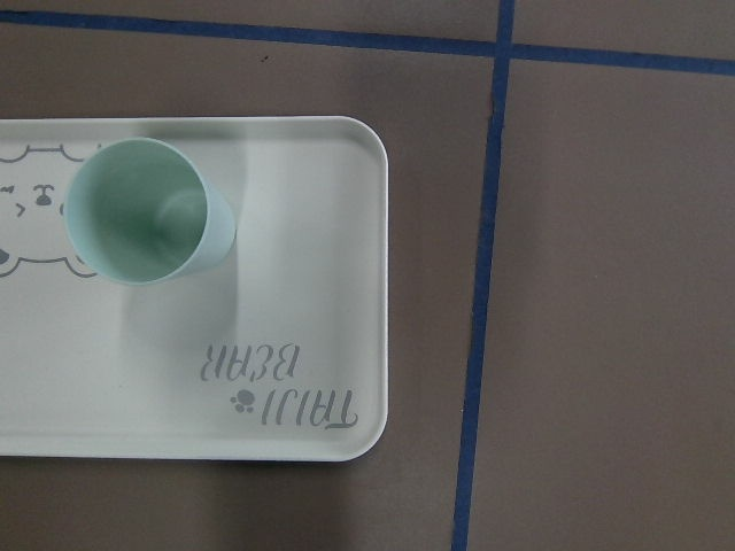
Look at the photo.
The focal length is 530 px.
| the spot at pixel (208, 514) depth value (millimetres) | 352 |
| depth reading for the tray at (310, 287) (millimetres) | 352 |
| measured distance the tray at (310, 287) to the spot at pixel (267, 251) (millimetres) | 38 |
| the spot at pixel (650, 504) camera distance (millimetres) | 344 |
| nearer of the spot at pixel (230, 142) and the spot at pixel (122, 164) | spot at pixel (122, 164) |
